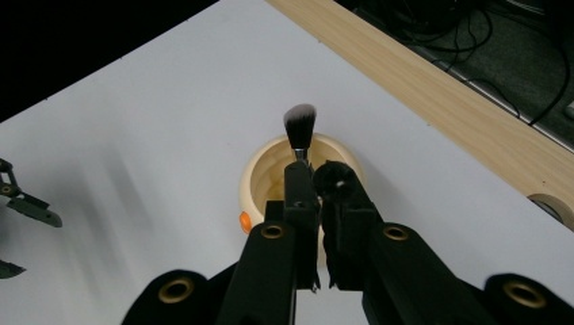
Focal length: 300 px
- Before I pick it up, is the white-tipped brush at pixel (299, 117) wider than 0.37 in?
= yes
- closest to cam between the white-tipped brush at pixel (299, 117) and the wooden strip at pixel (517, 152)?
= white-tipped brush
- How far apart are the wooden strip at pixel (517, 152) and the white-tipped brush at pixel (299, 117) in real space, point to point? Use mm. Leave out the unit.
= 291
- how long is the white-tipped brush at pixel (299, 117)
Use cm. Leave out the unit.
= 3.9
